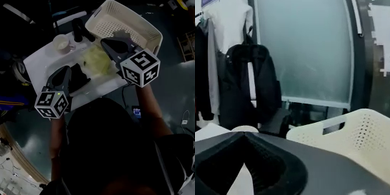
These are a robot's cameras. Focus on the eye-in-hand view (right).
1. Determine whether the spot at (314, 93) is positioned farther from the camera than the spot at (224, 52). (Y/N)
Y
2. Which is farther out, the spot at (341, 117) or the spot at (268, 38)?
the spot at (268, 38)
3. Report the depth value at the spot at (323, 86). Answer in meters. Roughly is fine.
1.03 m
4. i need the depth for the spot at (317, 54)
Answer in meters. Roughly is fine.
0.95 m
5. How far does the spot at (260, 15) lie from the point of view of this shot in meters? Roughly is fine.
0.88 m
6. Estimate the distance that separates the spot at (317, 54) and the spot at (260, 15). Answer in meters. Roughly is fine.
0.69 m
